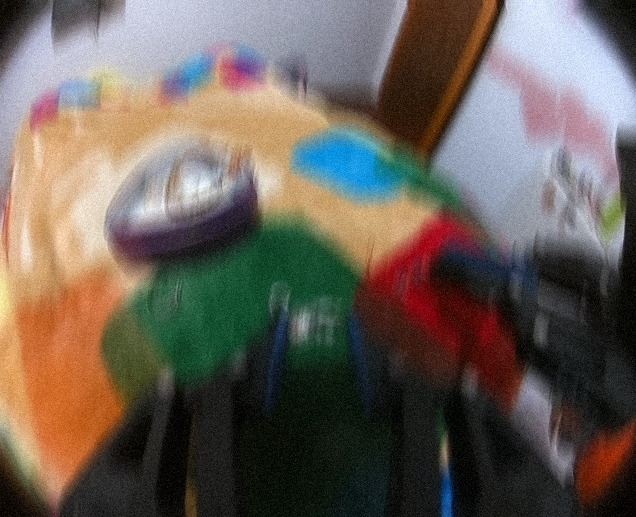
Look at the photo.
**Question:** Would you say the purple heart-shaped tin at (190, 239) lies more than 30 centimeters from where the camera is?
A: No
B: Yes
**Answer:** A

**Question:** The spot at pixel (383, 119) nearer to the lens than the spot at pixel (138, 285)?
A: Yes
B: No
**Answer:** B

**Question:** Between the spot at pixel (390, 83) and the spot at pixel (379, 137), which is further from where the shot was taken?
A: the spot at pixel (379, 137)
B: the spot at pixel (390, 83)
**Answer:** B

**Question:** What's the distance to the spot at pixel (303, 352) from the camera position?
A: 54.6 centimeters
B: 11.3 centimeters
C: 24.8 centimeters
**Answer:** B

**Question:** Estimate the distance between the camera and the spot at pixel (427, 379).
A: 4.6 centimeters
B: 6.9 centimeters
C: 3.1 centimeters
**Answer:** B

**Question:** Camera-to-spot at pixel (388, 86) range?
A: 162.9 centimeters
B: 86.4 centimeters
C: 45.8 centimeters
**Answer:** A

